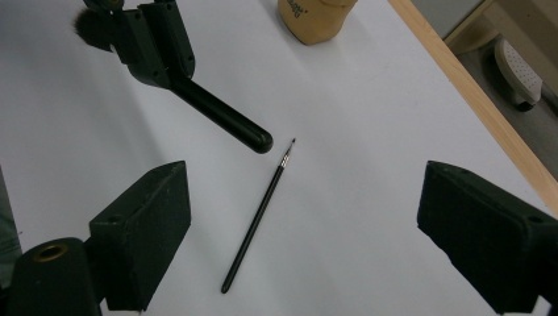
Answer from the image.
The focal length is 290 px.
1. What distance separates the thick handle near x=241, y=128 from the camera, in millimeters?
142
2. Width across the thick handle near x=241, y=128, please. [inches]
0.4
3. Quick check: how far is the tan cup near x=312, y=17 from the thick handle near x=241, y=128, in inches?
9.0
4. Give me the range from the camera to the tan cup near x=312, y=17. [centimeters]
31.5
